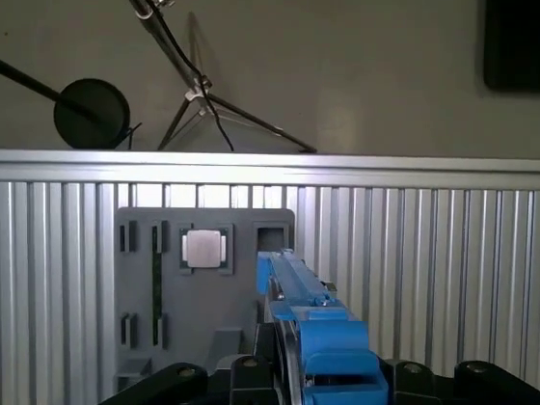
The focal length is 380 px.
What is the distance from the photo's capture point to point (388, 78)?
125.6 cm

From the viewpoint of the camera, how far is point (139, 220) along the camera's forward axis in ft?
1.38

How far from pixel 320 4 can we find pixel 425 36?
360 millimetres

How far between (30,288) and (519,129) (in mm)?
1419

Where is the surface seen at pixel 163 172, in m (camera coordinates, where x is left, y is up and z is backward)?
(0.120, 0.034, -0.432)

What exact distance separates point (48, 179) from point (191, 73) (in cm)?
45.9

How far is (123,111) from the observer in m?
1.17

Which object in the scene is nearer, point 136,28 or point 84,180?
point 84,180

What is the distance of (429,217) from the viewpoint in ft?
1.49

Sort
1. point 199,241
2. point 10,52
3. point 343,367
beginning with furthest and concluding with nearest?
point 10,52 → point 199,241 → point 343,367

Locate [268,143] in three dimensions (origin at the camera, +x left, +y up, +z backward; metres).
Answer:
(0.005, 0.186, -1.214)

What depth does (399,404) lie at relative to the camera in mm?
89

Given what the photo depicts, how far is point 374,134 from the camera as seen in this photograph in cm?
124.6

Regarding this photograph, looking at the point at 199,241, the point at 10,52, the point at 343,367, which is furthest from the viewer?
the point at 10,52

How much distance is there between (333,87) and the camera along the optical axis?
124.5cm

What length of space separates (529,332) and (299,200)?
1.064 feet

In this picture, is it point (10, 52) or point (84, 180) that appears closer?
point (84, 180)

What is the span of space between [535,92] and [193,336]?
1.38 m

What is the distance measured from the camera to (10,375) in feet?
1.39

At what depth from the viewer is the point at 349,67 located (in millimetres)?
1250

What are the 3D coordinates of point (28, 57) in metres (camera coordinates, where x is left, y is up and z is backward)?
(0.756, 0.454, -1.197)

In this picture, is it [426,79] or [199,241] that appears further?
[426,79]

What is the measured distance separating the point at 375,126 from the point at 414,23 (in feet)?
1.21
